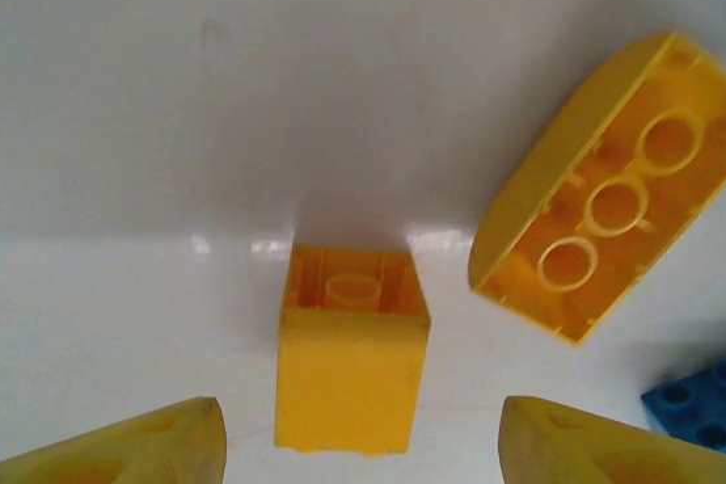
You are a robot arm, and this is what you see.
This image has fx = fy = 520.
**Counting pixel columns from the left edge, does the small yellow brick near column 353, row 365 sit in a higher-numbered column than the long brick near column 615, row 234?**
No.

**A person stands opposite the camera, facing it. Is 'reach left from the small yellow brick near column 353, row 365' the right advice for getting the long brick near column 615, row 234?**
Yes.

